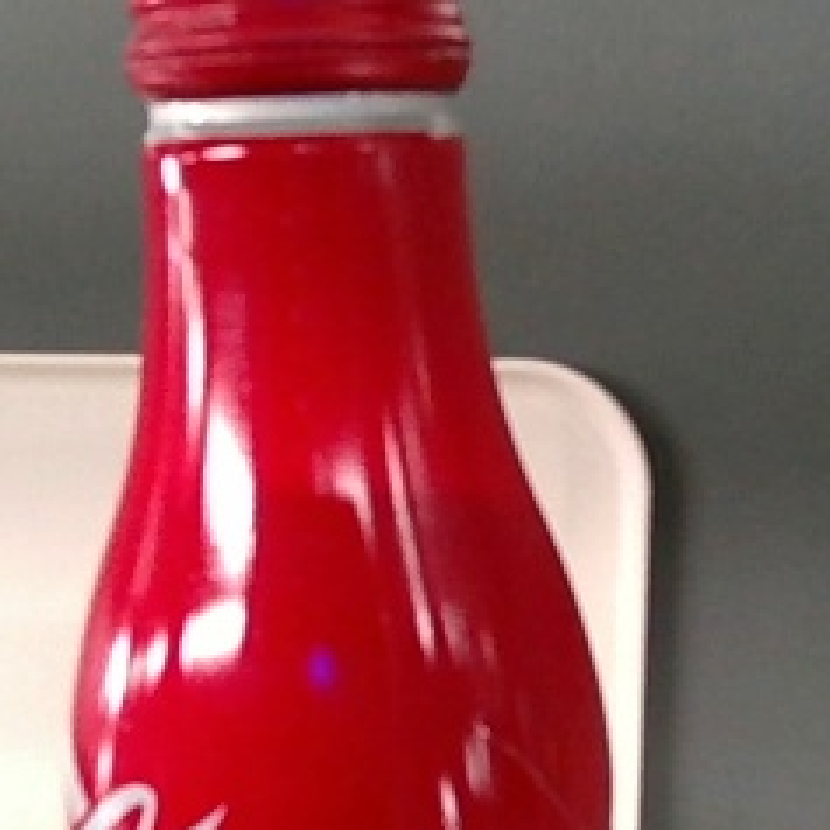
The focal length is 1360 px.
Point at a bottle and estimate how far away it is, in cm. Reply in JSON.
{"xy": [337, 796], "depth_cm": 10.9}
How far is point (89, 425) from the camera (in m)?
0.402
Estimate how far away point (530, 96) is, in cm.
37.4
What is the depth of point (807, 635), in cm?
35.5
